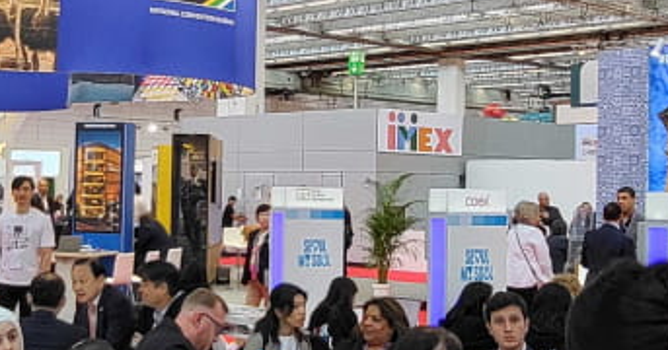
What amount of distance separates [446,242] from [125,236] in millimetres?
6422

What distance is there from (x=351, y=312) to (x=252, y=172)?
11.9 m

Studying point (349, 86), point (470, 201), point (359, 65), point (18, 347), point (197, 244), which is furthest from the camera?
point (349, 86)

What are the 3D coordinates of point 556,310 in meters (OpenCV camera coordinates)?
(1.05, 0.64, 5.51)

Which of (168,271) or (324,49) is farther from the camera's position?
(324,49)

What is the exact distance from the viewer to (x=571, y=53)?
26.1 m

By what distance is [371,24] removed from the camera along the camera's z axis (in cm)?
2274

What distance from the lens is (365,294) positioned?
1017 centimetres

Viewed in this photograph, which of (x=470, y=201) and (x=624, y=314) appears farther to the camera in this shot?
(x=470, y=201)

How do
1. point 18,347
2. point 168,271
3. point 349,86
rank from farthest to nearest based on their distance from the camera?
point 349,86 > point 168,271 > point 18,347

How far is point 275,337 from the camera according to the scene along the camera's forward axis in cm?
542

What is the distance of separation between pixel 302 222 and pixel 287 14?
13.6 metres

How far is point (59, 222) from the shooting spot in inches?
681

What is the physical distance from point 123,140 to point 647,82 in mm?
6288

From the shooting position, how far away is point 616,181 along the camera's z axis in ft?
37.5

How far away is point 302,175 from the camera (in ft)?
56.0

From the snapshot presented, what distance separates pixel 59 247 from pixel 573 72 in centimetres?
1112

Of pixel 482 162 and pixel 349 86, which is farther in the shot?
pixel 349 86

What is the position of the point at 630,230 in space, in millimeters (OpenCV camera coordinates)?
(2755, 516, 10862)

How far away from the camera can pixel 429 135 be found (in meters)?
17.3

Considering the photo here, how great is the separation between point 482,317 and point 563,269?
9.92m

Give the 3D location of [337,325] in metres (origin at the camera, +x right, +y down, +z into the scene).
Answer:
(0.02, 0.80, 6.09)

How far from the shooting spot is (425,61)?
2643cm
